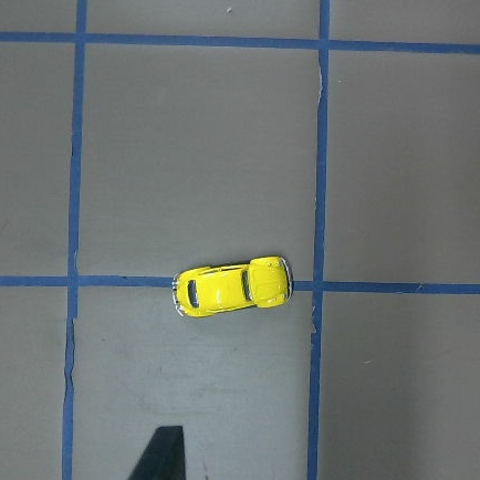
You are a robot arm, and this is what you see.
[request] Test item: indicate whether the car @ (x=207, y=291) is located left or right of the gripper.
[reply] Left
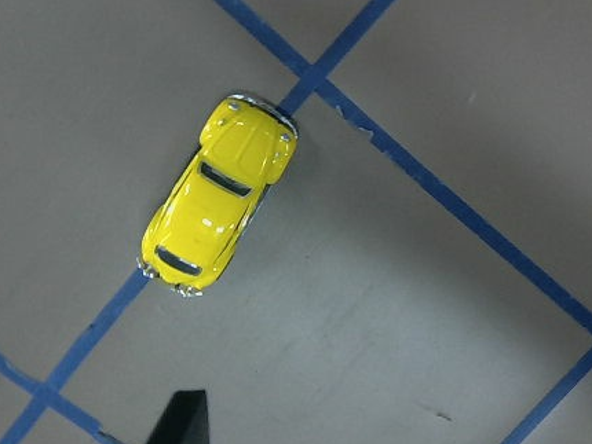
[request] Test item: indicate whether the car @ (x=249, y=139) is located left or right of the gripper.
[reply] Left
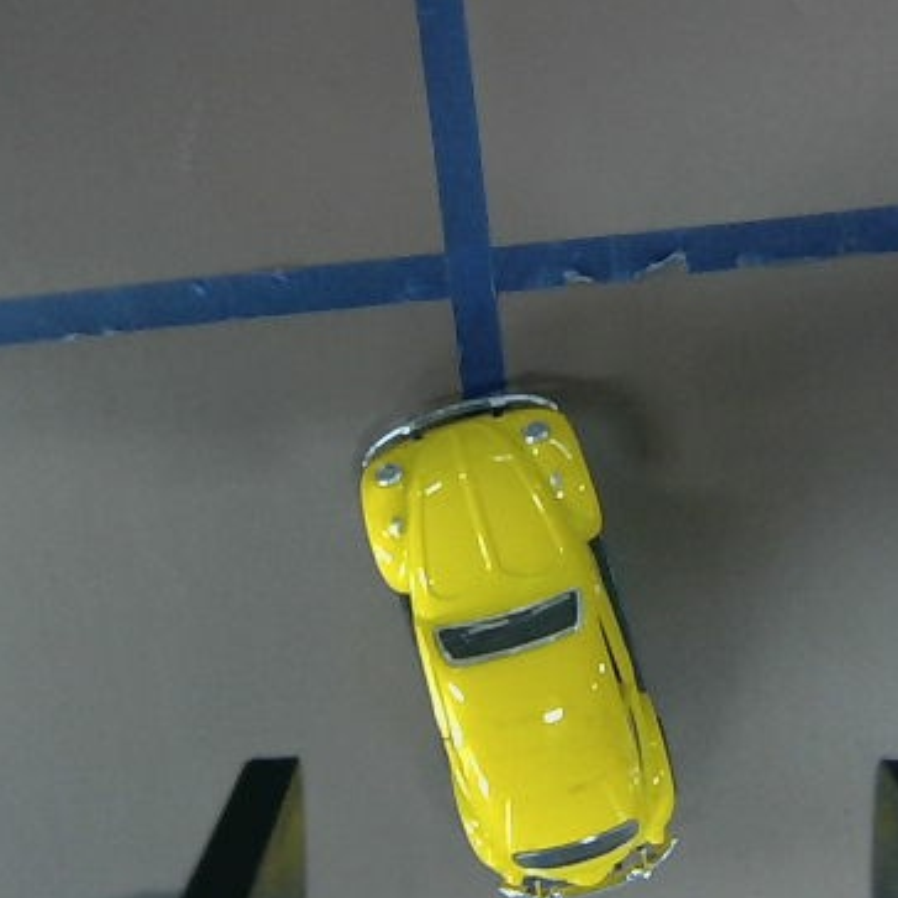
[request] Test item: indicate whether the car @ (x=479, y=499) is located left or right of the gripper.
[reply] Left
